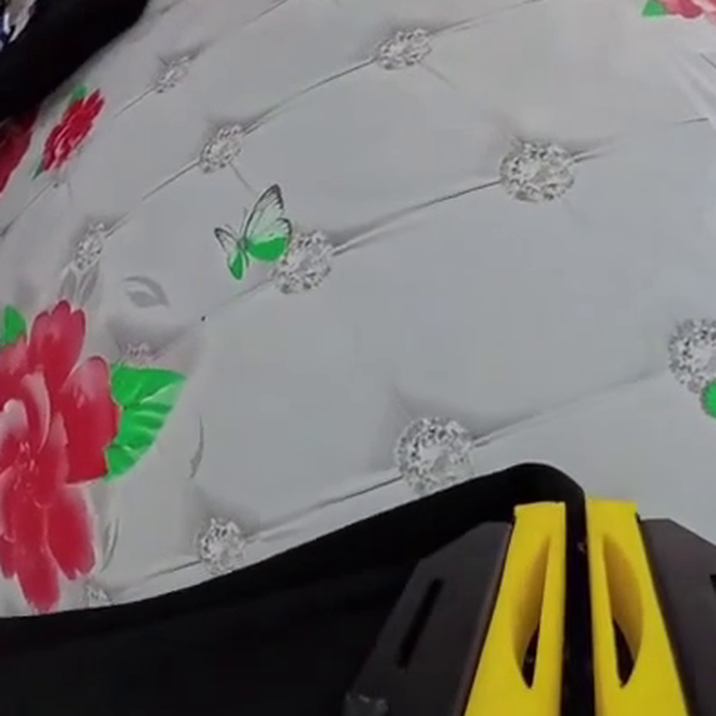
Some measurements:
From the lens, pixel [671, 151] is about 19.9cm away.
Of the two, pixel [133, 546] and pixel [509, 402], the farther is pixel [133, 546].
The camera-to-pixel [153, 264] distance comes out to 31.4cm.
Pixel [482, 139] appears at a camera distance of 23.9cm.
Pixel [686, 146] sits 19.7cm from the camera.
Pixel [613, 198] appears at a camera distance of 20.4cm.
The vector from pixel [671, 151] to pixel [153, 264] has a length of 28.3cm.
